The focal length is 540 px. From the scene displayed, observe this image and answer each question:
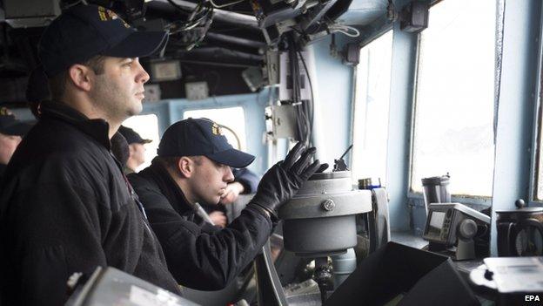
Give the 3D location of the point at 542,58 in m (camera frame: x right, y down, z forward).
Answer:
(1.03, -0.36, 2.04)

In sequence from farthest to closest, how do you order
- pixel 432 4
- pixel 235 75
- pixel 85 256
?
pixel 235 75
pixel 432 4
pixel 85 256

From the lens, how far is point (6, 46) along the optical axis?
482 centimetres

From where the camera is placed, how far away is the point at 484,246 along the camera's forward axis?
6.44 feet

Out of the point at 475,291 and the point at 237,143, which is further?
the point at 237,143

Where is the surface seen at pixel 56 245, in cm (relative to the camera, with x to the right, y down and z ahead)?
(-47, 20, 117)

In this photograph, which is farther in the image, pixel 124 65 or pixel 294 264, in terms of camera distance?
pixel 294 264

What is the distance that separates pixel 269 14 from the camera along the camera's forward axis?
315 cm

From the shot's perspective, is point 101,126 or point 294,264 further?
point 294,264

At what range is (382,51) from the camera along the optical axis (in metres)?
4.02

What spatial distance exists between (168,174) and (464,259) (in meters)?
1.19

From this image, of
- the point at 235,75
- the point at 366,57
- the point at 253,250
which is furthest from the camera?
the point at 235,75

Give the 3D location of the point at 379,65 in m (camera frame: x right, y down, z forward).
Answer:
(0.82, -0.66, 4.10)

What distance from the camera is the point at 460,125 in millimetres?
2930

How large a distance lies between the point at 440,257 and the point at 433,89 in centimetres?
192

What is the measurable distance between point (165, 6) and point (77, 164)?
9.50 ft

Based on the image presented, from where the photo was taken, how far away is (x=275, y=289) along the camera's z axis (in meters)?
2.27

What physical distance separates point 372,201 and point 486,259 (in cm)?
83

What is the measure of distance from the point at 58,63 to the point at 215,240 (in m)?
0.80

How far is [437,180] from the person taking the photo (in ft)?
7.80

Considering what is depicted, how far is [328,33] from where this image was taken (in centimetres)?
357

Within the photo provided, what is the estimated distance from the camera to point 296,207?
1.89m

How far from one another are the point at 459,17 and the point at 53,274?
8.11 feet
